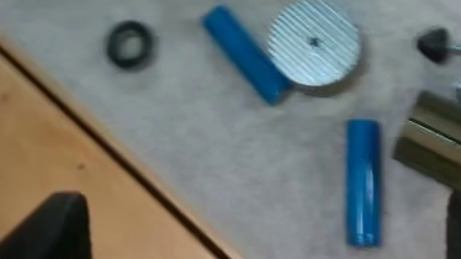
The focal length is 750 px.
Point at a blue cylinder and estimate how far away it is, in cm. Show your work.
Pixel: (363, 181)
Edge pixels: (364, 120), (364, 247)
Span in the image = 247 - 120 = 127 px
Actual span ~ 6.5 cm
Depth = focal length * actual span / span in the image = 750 * 6.5 / 127 = 38.4 cm
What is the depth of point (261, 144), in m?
0.425
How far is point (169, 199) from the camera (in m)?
0.429
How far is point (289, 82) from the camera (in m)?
0.419
